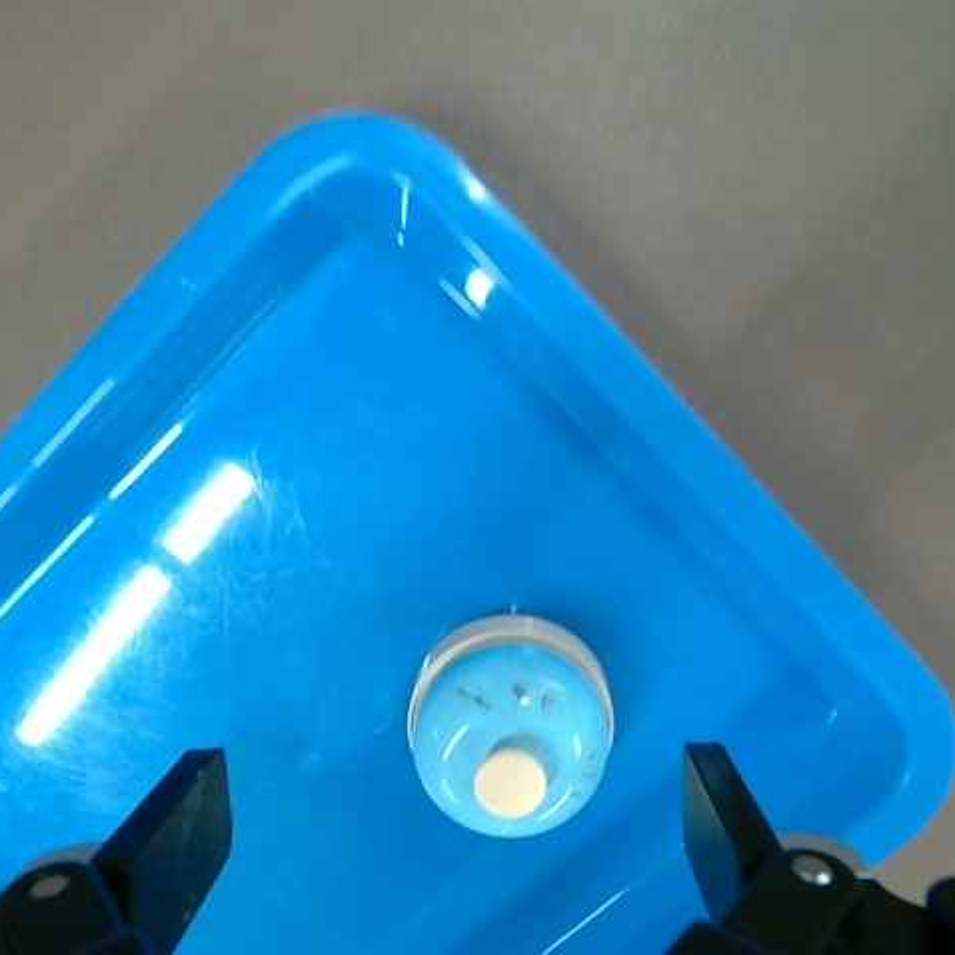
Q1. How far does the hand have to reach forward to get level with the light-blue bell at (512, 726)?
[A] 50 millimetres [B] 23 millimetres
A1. A

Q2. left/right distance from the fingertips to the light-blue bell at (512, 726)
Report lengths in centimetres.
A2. 1.3 centimetres to the right.

